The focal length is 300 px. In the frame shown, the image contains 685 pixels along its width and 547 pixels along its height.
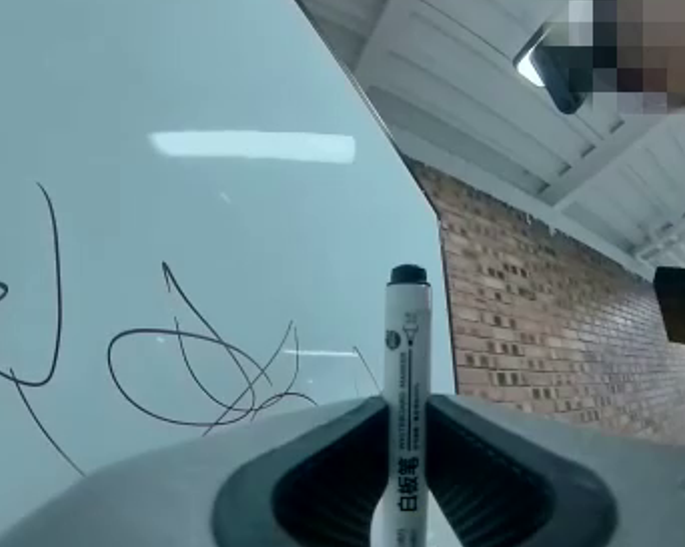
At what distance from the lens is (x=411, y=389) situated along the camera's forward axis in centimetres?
10.1

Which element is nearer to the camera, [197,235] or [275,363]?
[197,235]

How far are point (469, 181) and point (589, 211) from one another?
1203mm

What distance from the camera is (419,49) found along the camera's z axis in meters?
1.210

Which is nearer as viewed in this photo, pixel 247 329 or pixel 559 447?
pixel 559 447

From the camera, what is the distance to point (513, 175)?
68.64 inches

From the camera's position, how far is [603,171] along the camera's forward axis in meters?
1.413

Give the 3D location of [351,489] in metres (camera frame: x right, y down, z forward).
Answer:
(0.000, 0.067, 0.084)

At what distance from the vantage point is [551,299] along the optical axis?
1.391 m

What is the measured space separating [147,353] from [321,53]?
427 millimetres

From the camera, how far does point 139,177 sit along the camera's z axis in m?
0.149

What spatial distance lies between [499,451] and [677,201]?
317.7 centimetres

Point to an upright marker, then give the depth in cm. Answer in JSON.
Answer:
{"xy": [405, 389], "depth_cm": 10.1}

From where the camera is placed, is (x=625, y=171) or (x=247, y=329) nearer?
(x=247, y=329)

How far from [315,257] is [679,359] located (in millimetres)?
3479

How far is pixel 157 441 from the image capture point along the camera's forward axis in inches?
4.88

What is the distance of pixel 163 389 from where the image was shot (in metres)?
0.135

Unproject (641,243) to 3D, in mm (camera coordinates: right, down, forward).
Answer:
(2832, -265, 2011)
